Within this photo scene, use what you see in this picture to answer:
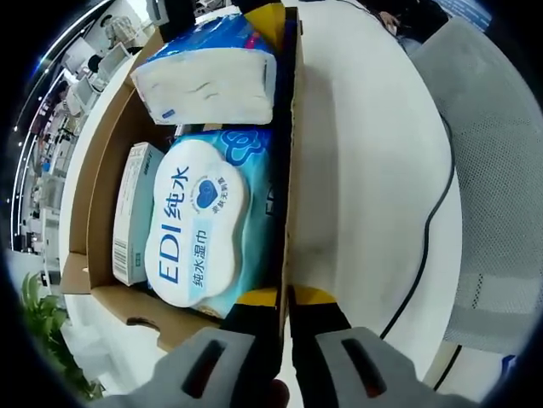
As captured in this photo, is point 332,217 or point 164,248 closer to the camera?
point 164,248

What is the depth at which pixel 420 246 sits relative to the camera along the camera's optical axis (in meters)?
0.115

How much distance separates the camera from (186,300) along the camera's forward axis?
8.9 centimetres

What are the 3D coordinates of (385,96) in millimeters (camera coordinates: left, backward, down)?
(-128, -148, -125)

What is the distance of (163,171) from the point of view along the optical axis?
0.107 m

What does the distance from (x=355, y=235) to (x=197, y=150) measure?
5.14 inches

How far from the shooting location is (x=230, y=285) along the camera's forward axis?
0.288ft

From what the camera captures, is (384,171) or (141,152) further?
(384,171)

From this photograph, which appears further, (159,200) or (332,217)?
(332,217)

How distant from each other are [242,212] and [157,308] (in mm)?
94

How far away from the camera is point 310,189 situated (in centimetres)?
14.6

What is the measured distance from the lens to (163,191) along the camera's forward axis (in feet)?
0.339

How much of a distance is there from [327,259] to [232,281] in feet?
0.259

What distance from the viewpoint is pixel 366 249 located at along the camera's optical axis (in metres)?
0.127

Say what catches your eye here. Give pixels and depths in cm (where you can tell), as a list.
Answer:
- black cable [426,237]
- white table [365,161]: 14.0 cm

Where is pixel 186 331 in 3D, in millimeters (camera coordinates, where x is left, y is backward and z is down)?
(50, -76, 72)

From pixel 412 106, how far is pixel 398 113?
31 mm

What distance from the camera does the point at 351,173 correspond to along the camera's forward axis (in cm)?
14.1
